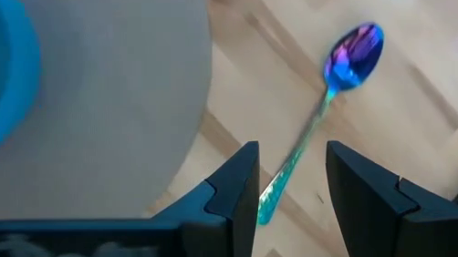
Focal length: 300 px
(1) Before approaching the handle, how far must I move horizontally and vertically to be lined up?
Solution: Left by 1.2 cm / down by 11.8 cm
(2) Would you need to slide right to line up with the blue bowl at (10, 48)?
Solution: No
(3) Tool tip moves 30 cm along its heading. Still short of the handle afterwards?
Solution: No
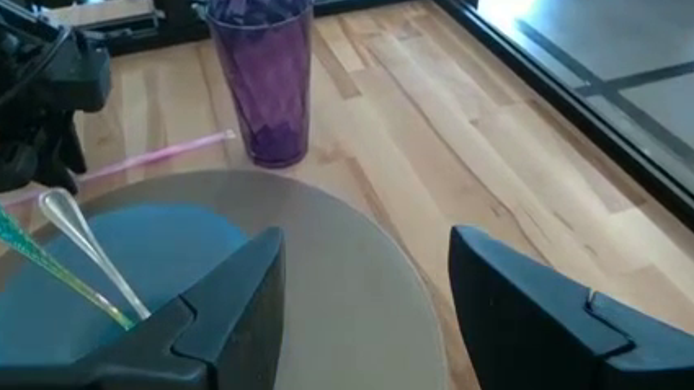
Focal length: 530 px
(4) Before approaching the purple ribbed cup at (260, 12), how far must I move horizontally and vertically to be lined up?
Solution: Left by 7.0 cm / up by 1.6 cm
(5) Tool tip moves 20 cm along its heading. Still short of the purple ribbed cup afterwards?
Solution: Yes
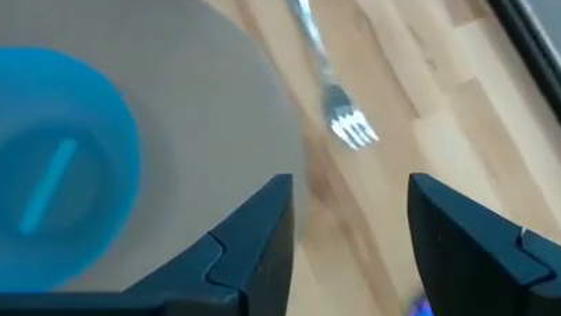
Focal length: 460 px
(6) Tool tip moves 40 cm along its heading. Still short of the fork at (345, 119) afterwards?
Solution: No
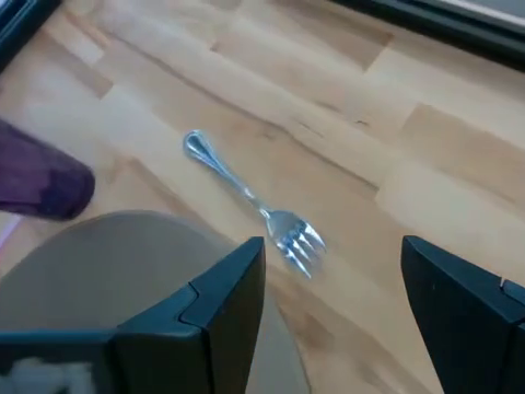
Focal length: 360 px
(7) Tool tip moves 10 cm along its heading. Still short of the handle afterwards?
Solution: Yes
